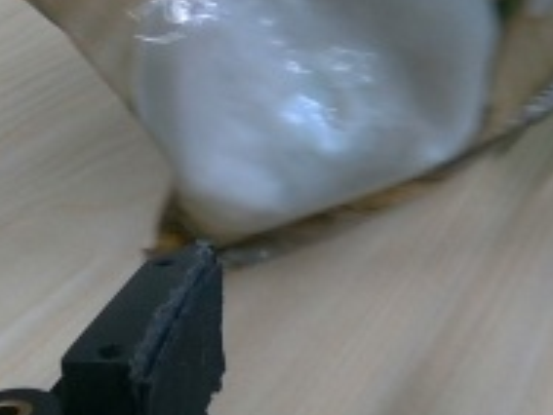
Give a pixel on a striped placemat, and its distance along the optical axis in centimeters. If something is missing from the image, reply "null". null
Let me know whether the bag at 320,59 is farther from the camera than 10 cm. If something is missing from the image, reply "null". Yes.
